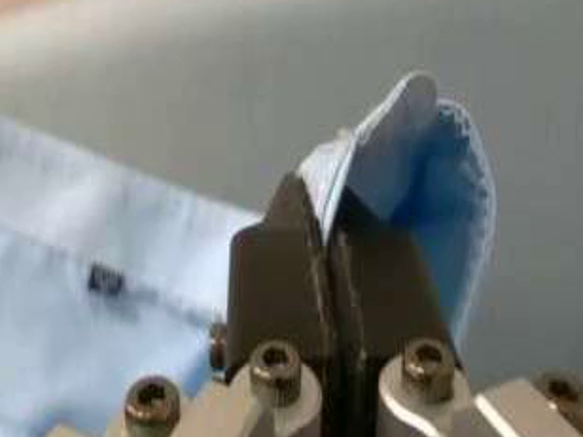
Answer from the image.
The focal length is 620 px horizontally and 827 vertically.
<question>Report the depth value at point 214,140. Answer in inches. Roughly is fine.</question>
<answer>23 in</answer>
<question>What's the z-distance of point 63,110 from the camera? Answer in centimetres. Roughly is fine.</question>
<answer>65 cm</answer>
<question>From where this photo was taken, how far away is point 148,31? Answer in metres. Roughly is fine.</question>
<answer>0.58 m</answer>
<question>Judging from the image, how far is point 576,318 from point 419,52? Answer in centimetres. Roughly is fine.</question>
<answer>21 cm</answer>
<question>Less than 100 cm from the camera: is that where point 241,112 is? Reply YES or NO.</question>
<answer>YES</answer>
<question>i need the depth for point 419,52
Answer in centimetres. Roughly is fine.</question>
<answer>49 cm</answer>
